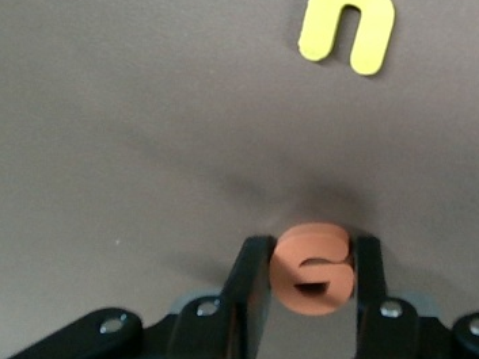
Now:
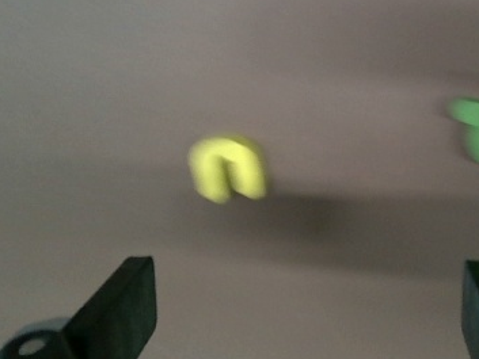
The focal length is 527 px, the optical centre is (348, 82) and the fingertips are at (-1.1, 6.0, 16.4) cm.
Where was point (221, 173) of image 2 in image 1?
[336, 22]
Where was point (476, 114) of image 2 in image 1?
out of view
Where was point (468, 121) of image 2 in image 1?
out of view
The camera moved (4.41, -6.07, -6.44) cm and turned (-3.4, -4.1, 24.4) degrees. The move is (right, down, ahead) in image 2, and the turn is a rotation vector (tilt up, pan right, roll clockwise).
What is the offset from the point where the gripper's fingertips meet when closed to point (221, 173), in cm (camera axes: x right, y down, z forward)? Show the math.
Same point in image 1: (336, 22)
Lens distortion: small
Corrected for the turn = (336, 22) rotated by (3.4, 4.1, -24.4) degrees = (342, -6)
Shift in y = -6 − 173 = -179 px
Pixels from centre = -6 − 82 = -88 px
Depth = (focal length × move down − pixels from centre × move ahead) / shift = (527 × (-6.07) − (-88) × (-6.44)) / (-179) = (-3198.89 − 566.72) / (-179) = -3765.61 / (-179) = 21.0 cm
Right of the camera = (x − centre x) × depth / focal length = (221 − 348) × 21.0 / 527 = -5.1 cm
Down from the camera = (y − centre y) × depth / focal length = (173 − 82) × 21.0 / 527 = 3.6 cm
From the fingertips = (right, down, depth) − fingertips = (-5.1, 3.6, 21.0) − (-1.1, 6.0, 16.4) = (-4.0, -2.4, 4.6) cm
Would closing now pinch that exact spot? no
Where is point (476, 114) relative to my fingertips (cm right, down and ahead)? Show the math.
Same point in image 1: out of view, so can't triangulate
Depth by eye ≈ 19.1 cm
Right of the camera = (x − centre x) × depth / focal length = (476 − 348) × 19.1 / 527 = 4.6 cm
Down from the camera = (y − centre y) × depth / focal length = (114 − 82) × 19.1 / 527 = 1.2 cm
From the fingertips = (right, down, depth) − fingertips = (4.6, 1.2, 19.1) − (-1.1, 6.0, 16.4) = (5.7, -4.8, 2.7) cm
Would closing now pinch that exact spot? no
